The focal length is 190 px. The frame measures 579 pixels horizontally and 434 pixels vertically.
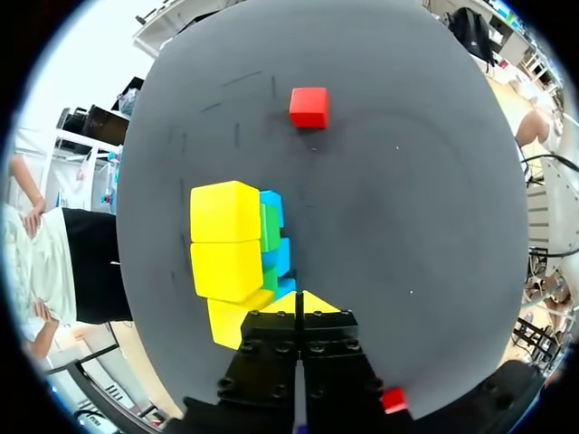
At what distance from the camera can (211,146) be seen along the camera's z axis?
193 millimetres

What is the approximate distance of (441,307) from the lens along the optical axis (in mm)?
140

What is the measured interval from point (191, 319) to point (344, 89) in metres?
0.332

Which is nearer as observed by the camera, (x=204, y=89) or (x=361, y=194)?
(x=361, y=194)

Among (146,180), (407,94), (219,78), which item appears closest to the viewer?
(407,94)

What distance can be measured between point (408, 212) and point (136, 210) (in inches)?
14.49

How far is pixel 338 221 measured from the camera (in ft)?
0.539

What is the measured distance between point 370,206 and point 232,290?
0.129m

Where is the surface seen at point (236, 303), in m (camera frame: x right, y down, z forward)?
(-0.032, 0.042, 0.087)

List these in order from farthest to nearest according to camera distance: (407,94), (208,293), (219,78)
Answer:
(219,78) → (407,94) → (208,293)

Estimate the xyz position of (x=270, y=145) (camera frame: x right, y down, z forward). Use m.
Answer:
(-0.028, -0.076, 0.178)

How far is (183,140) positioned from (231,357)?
0.951 feet

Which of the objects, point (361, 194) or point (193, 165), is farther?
point (193, 165)

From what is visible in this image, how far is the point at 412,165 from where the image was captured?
0.495 ft

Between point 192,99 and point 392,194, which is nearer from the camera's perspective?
point 392,194

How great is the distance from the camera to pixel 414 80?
0.148 meters

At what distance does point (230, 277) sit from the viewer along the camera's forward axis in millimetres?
86

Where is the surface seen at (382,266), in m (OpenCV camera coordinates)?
(0.075, 0.041, 0.156)

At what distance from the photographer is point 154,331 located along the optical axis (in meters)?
0.217

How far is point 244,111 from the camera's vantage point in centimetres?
18.6

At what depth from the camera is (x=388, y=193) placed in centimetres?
15.6

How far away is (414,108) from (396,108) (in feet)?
0.077

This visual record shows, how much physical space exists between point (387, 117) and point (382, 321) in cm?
20.2
